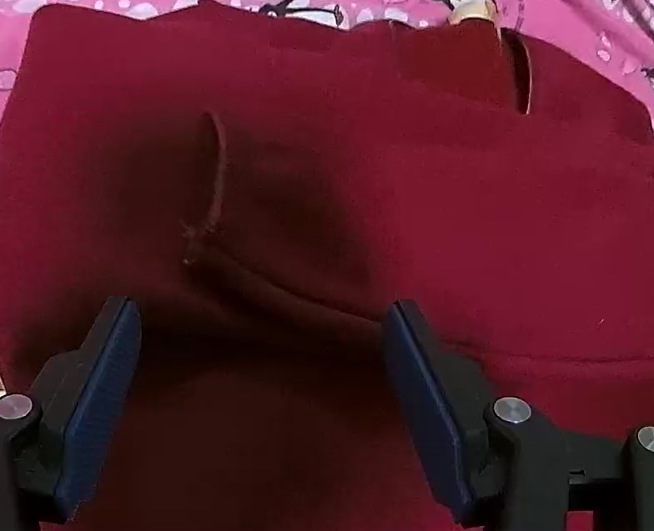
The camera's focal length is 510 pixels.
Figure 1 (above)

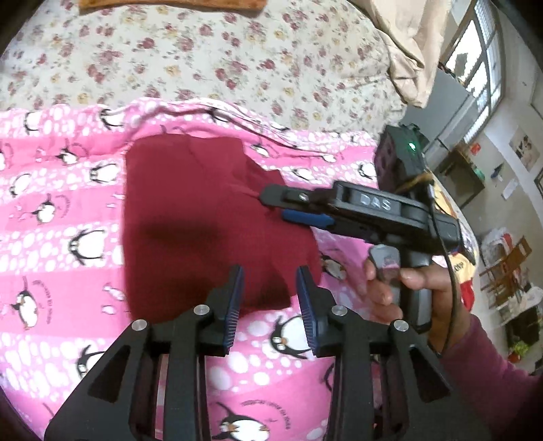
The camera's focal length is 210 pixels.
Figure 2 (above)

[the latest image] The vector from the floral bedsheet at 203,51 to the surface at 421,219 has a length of 16.8 inches.
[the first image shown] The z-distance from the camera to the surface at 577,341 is 6.9 inches.
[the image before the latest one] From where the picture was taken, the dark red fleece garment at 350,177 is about 6.9 inches away.
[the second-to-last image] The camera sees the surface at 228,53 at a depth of 7.4 inches.
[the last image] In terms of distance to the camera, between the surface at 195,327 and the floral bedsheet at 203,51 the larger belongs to the floral bedsheet at 203,51.
